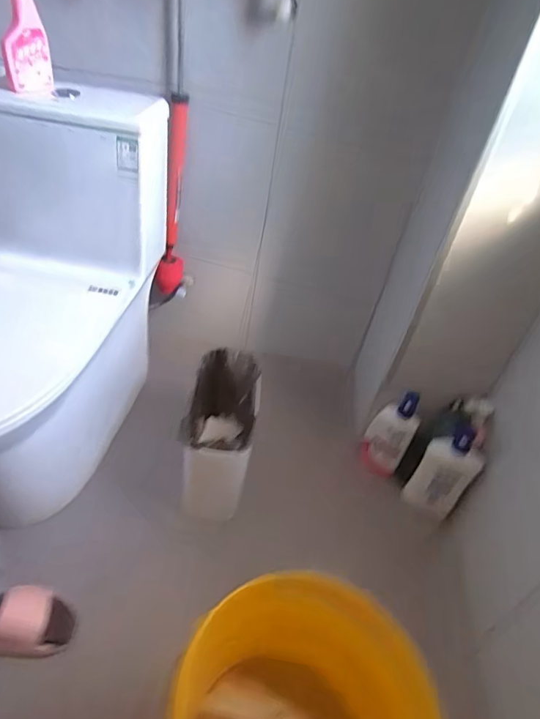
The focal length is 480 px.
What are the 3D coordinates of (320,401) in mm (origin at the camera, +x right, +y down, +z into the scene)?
(147, 122, 1435)

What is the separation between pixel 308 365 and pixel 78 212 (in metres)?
0.781

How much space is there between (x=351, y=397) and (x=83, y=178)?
92.1 centimetres

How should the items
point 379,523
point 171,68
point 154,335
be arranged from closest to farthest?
point 171,68, point 379,523, point 154,335

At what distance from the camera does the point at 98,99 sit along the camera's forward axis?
1.035m

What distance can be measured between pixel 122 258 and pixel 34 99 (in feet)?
1.214

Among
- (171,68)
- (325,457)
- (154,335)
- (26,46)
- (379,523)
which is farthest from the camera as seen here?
(154,335)

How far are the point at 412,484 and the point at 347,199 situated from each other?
0.794 m

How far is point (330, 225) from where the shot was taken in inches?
57.87

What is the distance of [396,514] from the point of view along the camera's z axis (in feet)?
3.849

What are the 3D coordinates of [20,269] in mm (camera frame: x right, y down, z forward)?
(-545, -196, 996)

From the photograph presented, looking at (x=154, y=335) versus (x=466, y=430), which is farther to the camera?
(x=154, y=335)

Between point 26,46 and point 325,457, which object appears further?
point 325,457

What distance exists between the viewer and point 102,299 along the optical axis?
3.236 feet

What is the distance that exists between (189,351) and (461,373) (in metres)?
0.774

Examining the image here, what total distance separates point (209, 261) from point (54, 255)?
17.06 inches

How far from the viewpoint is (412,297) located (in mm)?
1274

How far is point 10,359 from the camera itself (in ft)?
3.460

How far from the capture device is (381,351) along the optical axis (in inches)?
53.95

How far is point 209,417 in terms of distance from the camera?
1.159 metres

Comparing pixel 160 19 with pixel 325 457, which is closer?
pixel 160 19

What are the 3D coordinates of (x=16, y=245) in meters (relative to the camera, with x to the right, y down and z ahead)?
(-0.585, -0.262, 1.046)

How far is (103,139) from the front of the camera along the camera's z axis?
914 millimetres
